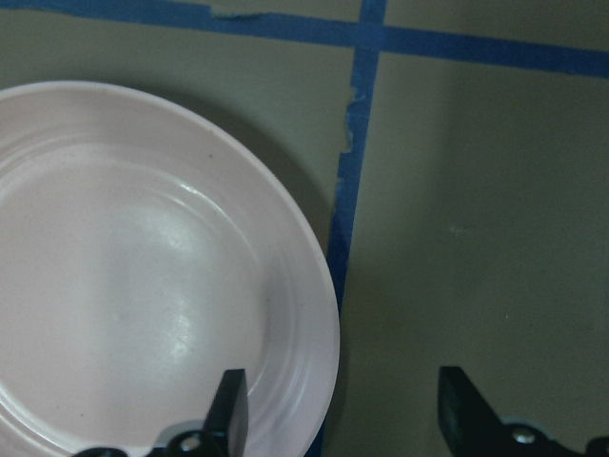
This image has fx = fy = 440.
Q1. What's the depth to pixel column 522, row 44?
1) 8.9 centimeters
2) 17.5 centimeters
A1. 2)

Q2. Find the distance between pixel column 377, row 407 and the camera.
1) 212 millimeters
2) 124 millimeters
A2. 1)

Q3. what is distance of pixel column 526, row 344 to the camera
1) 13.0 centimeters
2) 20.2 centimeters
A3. 2)

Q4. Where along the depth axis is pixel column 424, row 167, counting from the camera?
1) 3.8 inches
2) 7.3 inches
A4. 2)

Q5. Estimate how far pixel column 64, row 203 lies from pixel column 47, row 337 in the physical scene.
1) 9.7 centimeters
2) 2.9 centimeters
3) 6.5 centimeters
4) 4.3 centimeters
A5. 3)

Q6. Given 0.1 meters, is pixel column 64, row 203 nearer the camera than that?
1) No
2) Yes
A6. 1)

